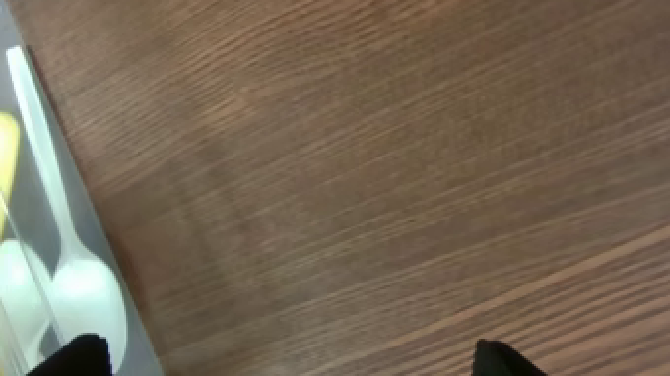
In camera coordinates, pixel column 20, row 211 has a depth of 12.2 inches.
In the real scene, pixel column 292, row 34 and pixel column 592, row 317 are separated by 6.9 inches, point to point.
From the lens, pixel column 649, row 148 is about 10.4 inches away.
Pixel column 538, row 189 sits 10.8 inches from the camera.
From the look of it, pixel column 592, row 317 is 10.9 inches from the camera.
Measured from the camera, pixel column 326, row 296 is 11.7 inches away.
